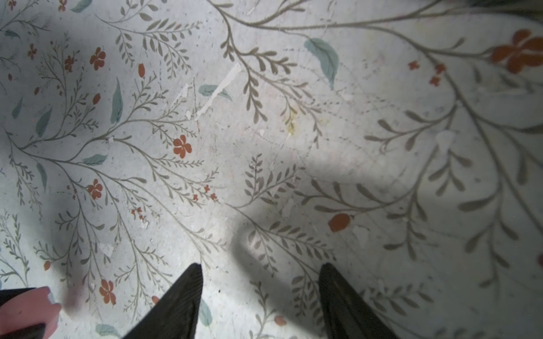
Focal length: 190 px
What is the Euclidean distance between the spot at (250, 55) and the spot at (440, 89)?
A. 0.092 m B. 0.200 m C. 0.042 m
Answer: A.
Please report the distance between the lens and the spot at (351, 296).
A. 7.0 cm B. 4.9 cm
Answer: A.
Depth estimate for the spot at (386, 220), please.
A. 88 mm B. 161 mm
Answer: A.
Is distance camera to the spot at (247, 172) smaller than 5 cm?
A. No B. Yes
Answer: A.
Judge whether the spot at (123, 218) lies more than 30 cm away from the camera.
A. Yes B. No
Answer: B.
